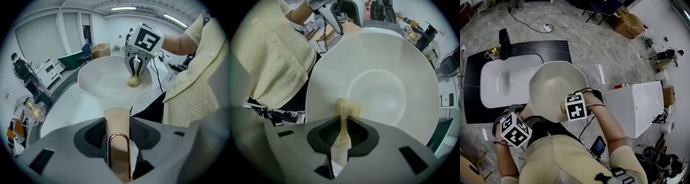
Checking: how far is the spot at pixel 90,88 from my camera right now, in cm? 22 centimetres
Can you tell how far the sponge at 134,81 is from the camera, in cm? 23 centimetres
Between the spot at pixel 69,102 and the spot at pixel 70,60, what's closest to the camera? the spot at pixel 69,102
